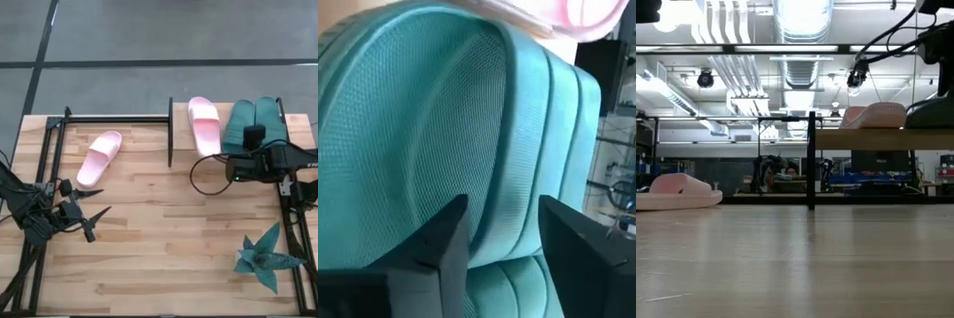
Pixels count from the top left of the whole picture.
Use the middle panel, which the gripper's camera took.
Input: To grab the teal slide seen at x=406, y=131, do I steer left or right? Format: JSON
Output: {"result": "left"}
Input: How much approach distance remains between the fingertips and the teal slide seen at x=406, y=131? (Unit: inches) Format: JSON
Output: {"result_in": 0.2}
